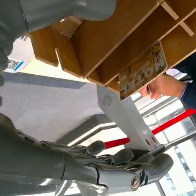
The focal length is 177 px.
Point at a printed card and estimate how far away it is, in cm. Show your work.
Location: (143, 69)
Opposite edges: (119, 90), (163, 53)
Size in the image = √((163 − 119)² + (90 − 53)²) = 57 px
Physical size ≈ 5.1 cm
Depth = focal length × physical size ÷ size in the image = 177 × 5.1 ÷ 57 = 15.8 cm
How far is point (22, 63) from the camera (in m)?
0.232
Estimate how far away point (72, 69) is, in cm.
17.1
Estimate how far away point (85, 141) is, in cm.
306.0
